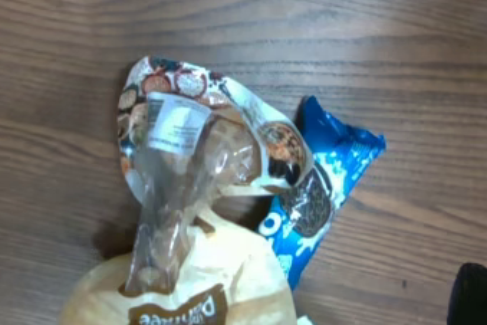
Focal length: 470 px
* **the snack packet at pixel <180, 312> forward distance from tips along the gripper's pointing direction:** 0.139 m.
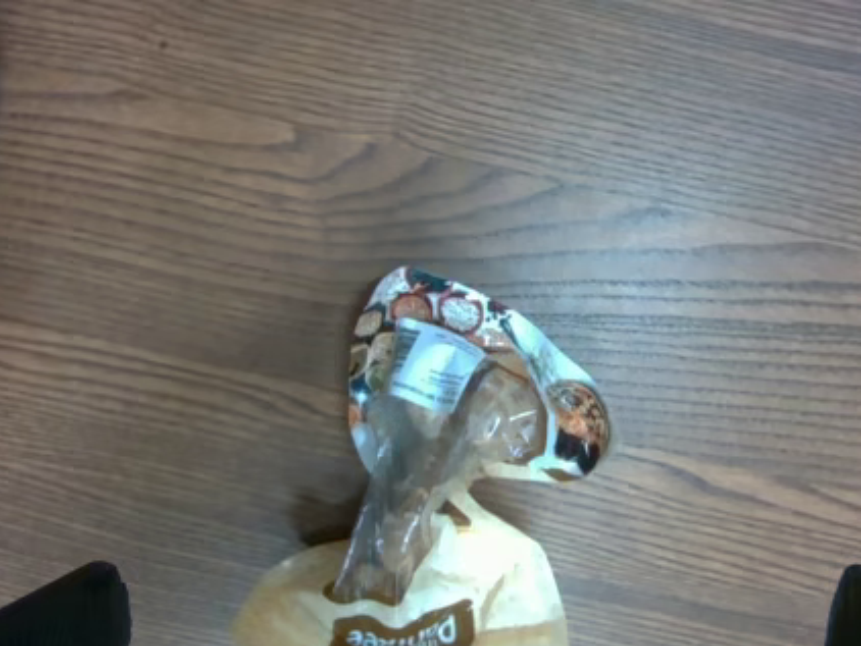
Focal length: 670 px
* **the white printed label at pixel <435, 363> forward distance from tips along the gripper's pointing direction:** 0.190 m.
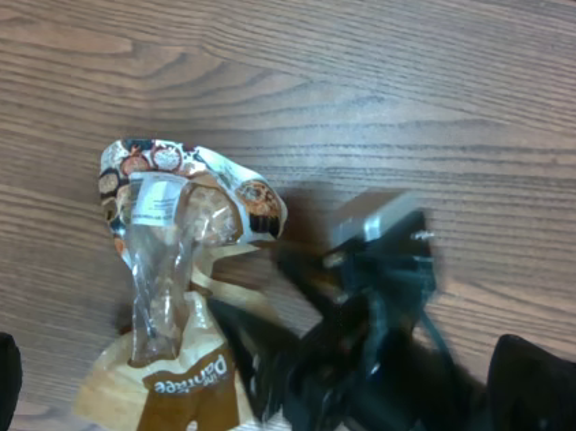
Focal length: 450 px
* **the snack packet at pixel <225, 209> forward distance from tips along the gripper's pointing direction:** 0.192 m.
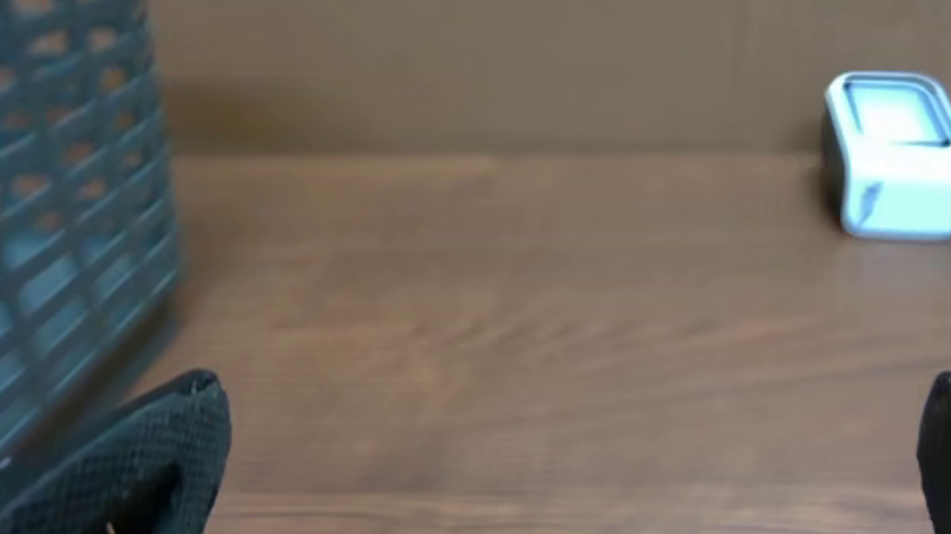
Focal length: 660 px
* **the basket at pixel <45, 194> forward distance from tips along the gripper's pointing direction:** 0.167 m.
